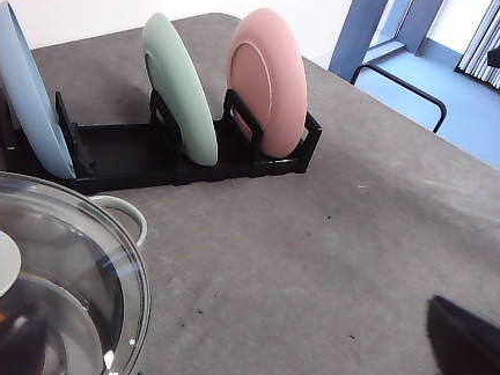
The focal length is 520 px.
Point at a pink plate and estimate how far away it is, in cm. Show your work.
Pixel: (265, 60)
Edges: (246, 17), (291, 152)
Apparent size = sqrt((291 - 246)**2 + (152 - 17)**2) = 142 px
Physical size ~ 18.6 cm
Depth = focal length * physical size / apparent size = 520 * 18.6 / 142 = 68.1 cm
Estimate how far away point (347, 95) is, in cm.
101.6
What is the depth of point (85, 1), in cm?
89.4
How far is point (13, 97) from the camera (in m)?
0.51
